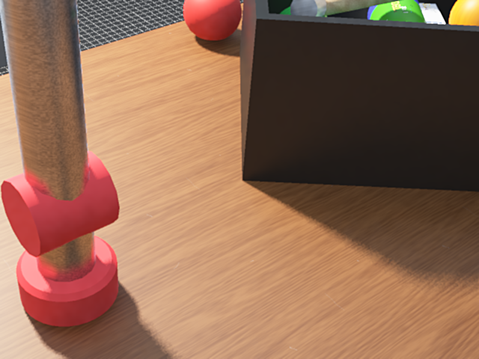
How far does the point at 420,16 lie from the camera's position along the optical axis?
2.406ft

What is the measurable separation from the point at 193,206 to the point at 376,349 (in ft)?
0.70

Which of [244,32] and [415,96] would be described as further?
[244,32]

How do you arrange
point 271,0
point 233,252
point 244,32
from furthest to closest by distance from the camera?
1. point 271,0
2. point 244,32
3. point 233,252

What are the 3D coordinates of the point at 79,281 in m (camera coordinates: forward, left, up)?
(0.543, 0.118, -0.076)

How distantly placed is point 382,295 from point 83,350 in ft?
0.79

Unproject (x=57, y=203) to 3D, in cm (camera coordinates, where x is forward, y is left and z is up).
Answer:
(49.3, 12.2, -1.6)

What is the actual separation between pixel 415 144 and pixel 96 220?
1.049 ft

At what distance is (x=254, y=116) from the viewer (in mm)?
663

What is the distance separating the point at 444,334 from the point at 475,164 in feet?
0.64

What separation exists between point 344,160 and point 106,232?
0.23 metres

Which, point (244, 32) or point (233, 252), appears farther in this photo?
point (244, 32)

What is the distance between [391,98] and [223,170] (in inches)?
6.94

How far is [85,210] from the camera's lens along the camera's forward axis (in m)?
0.51

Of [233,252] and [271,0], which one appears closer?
[233,252]

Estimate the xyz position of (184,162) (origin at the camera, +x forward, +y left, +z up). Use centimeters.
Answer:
(72.5, 5.4, 1.7)

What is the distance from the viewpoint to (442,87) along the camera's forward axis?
0.65 metres

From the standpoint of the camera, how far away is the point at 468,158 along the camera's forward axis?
694mm

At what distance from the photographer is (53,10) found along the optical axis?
41.3 centimetres

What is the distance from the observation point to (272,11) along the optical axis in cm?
86.9

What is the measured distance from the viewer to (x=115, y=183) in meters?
0.69

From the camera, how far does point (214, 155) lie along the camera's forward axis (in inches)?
29.06

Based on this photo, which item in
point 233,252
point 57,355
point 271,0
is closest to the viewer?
point 57,355
